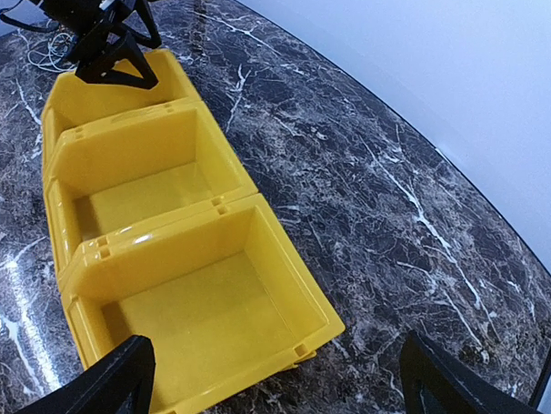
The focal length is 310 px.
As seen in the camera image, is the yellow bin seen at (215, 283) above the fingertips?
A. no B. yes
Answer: B
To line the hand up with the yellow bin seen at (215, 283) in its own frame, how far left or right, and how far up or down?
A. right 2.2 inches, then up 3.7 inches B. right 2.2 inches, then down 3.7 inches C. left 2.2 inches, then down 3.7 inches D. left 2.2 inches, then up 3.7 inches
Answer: C
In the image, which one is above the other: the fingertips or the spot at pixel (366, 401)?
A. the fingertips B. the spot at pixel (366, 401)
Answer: A
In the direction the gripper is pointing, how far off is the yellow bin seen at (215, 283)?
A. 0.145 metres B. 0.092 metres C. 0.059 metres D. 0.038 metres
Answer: A
